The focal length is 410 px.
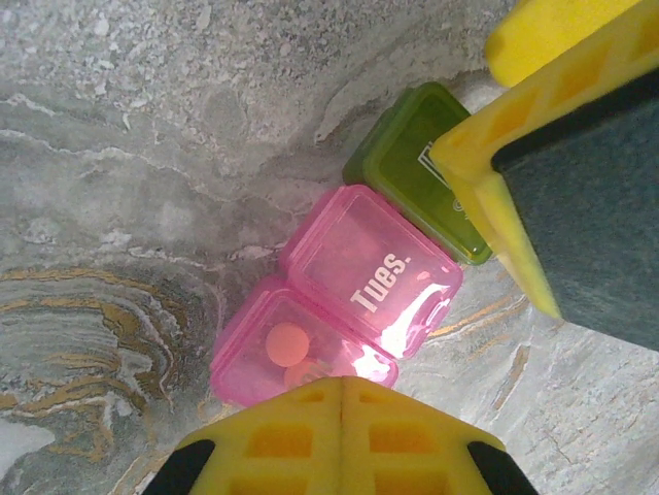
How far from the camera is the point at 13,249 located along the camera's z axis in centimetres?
9.1

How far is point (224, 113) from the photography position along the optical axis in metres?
0.102

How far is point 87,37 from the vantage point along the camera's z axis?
91mm

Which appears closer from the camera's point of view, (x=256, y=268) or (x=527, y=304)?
(x=256, y=268)

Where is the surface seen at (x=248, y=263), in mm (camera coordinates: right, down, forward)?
(-23, 4, 108)

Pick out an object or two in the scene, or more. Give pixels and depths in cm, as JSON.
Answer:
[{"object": "pink tub", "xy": [242, 361], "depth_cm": 9.0}]

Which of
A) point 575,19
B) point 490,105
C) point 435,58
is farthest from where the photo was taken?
point 435,58

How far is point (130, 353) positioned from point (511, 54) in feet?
0.417

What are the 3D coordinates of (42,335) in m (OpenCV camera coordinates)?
(-0.069, 0.021, 0.095)

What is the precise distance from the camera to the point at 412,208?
0.093 m

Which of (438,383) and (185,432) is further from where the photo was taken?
(438,383)

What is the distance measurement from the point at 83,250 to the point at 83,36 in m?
0.049

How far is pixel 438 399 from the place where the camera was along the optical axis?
0.425 feet

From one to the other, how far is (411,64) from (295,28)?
0.034 m

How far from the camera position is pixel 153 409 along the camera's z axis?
10.4 centimetres

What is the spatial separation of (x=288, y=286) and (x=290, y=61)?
5.9 cm

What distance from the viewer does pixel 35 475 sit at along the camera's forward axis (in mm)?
98

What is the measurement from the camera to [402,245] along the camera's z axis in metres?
0.095
